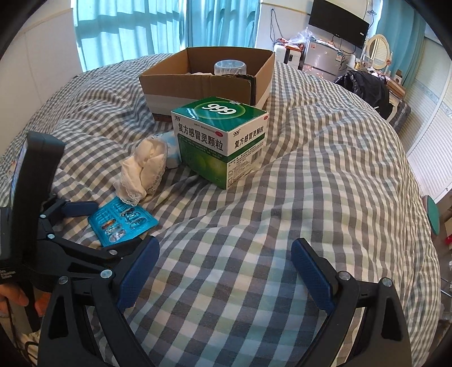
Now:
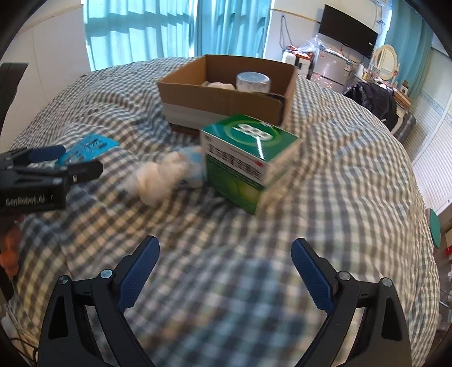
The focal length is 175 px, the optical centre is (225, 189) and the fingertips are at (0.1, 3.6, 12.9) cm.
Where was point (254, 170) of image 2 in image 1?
[217, 141]
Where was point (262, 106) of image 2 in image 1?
[235, 88]
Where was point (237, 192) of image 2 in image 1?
[206, 167]
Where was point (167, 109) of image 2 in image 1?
[150, 100]
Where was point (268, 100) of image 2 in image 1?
[239, 81]
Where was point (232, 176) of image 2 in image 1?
[200, 151]
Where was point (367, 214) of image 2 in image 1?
[345, 184]
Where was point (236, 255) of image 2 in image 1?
[202, 225]
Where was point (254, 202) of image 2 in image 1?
[223, 176]
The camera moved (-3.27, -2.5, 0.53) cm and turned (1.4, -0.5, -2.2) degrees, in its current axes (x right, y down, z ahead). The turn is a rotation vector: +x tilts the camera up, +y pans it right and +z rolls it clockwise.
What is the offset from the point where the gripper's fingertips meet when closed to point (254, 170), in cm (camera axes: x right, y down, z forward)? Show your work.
In image 1: (217, 141)
Lens distortion: small
Without the rotation = (217, 141) rotated by (-1.4, 0.5, 2.2) degrees = (220, 145)
Disparity in x = 220 - 254 = -34 px
Pixels from centre = 220 - 225 = -5 px
Depth = (focal length * move right - pixels from centre * move ahead) / disparity = (175 * (-3.27) - (-5) * 0.53) / (-34) = (-572.25 - (-2.65)) / (-34) = -569.6 / (-34) = 16.8 cm
Right of the camera = (x - centre x) * depth / focal length = (254 - 225) * 16.8 / 175 = 2.8 cm
Down from the camera = (y - centre y) * depth / focal length = (170 - 189) * 16.8 / 175 = -1.8 cm
Offset = (right, down, depth) - fingertips = (2.8, -1.8, 16.8) - (0.1, 3.6, 12.9) = (2.7, -5.4, 3.9) cm
Between the fingers? no
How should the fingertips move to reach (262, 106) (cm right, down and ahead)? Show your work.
In image 1: (235, 88)
Lens distortion: too large to triangulate
Depth: about 21.5 cm
Right of the camera: about 5.0 cm
Down from the camera: about -11.4 cm
Offset = (right, down, depth) - fingertips = (5.0, -11.4, 21.5) - (0.1, 3.6, 12.9) = (4.9, -15.0, 8.6) cm
Between the fingers? no
